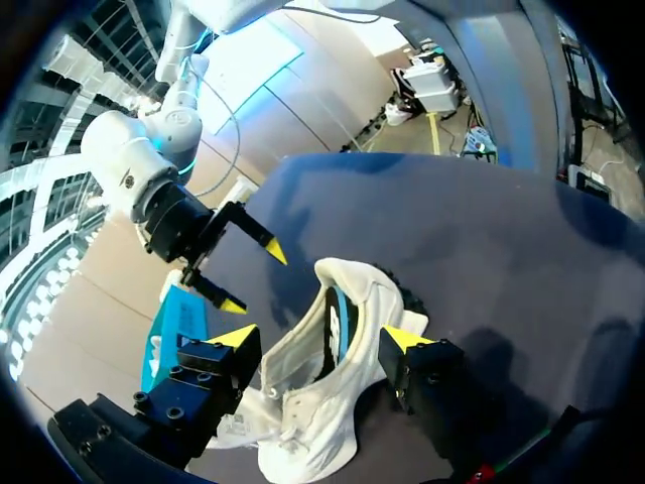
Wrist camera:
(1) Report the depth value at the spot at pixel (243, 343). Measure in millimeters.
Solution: 84
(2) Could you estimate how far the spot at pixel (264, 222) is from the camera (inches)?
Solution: 25.5
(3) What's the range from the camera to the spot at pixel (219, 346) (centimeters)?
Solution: 7.4
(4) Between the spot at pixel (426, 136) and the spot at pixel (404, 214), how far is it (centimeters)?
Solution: 175.1
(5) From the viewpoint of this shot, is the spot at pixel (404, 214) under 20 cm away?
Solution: No
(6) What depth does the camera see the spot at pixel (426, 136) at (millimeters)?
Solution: 1541
